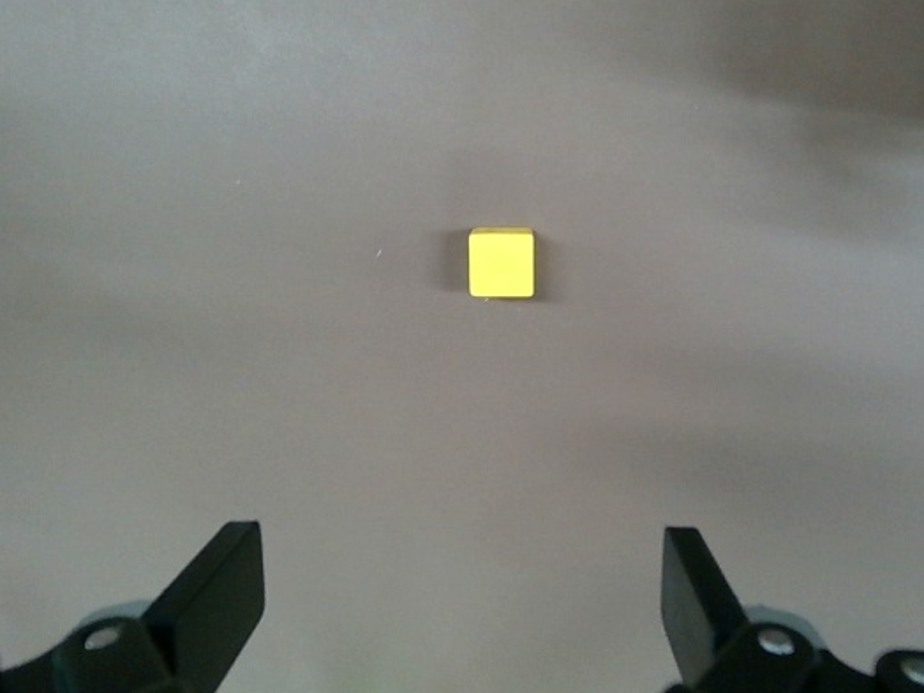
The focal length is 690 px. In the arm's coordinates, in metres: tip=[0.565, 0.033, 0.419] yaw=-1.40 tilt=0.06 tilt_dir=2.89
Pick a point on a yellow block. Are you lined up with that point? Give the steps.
Yellow block: pixel (505, 263)
Where the gripper would land: (506, 293)
Gap right in the image: about -0.001 m
Gap up in the image: about 0.024 m
Image right, in the arm's axes = (cos(yaw), sin(yaw)) = (cos(-1.40), sin(-1.40)) = (0.170, -0.985)
Image up, in the arm's axes = (-sin(yaw), cos(yaw)) = (0.985, 0.170)
Move = gap right * image right + gap up * image up = -0.001 * (0.170, -0.985) + 0.024 * (0.985, 0.170) = (0.023, 0.005) m
New position = tip + move = (0.565, 0.033) + (0.023, 0.005) = (0.588, 0.038) m
Length of the move = sqrt(0.023^2 + 0.005^2) = 0.024 m
Lined up (within 0.02 m)? 0.024 >= 0.02, so no
